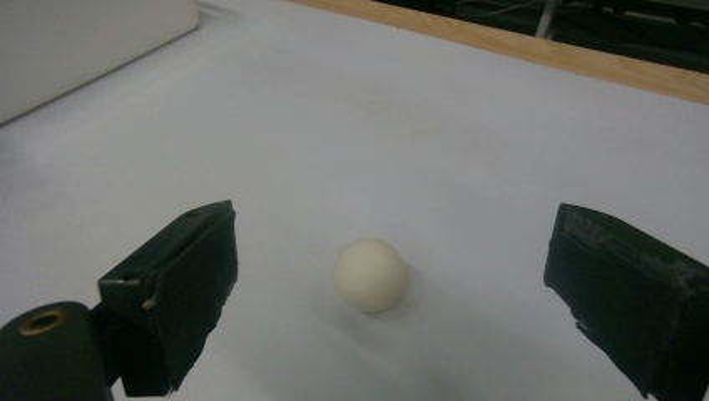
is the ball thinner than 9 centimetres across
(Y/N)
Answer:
Y
